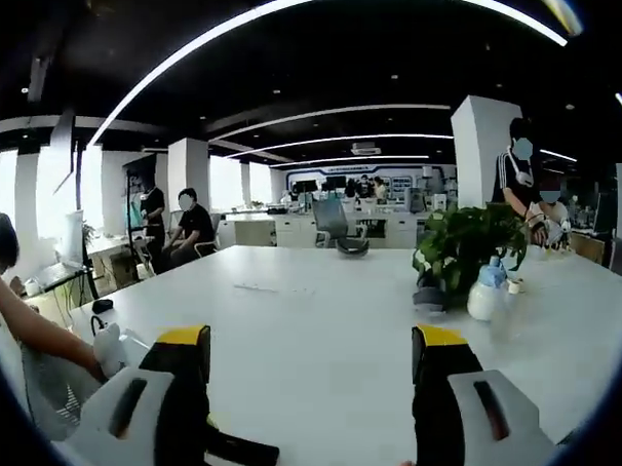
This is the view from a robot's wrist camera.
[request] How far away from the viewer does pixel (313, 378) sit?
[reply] about 1 ft
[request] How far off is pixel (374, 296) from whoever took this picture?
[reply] about 2 ft
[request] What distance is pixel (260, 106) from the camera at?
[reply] about 10 ft
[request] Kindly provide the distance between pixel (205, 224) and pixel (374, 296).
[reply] about 8 ft
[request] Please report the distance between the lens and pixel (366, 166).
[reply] about 17 ft
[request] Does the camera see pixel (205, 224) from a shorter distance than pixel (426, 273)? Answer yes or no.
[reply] no
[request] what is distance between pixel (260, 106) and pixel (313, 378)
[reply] about 12 ft
